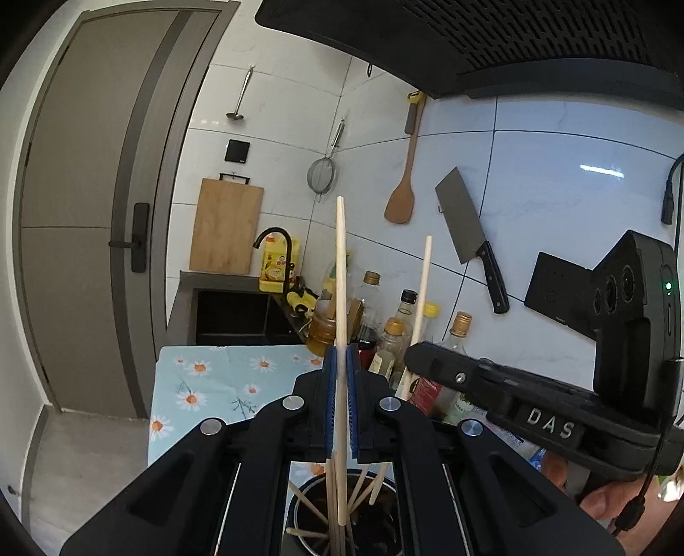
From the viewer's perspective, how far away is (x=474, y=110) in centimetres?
41.5

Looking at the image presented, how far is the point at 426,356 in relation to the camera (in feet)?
0.467

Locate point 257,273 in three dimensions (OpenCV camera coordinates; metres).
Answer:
(-0.361, -0.054, 1.076)

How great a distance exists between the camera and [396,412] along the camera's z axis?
0.075 meters

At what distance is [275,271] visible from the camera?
103.9 cm

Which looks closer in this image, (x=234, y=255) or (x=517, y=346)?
(x=517, y=346)

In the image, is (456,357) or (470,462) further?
(456,357)

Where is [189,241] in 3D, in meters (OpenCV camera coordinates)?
(-0.605, -0.175, 0.904)

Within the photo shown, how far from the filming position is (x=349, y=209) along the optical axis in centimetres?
83.6

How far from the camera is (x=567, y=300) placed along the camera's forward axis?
28.1 centimetres

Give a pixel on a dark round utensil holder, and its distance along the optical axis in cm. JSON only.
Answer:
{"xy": [299, 505], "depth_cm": 15.3}

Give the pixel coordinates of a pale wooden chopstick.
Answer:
[341,273]

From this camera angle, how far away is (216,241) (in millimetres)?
939

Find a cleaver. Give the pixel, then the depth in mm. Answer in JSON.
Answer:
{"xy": [470, 231], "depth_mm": 434}

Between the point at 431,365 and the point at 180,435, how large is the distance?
409 mm

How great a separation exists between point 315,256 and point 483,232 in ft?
2.408

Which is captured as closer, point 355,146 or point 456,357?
point 456,357

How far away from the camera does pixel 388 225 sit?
66.1cm

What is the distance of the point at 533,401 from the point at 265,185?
1.072m

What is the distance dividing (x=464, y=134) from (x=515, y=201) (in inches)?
7.76
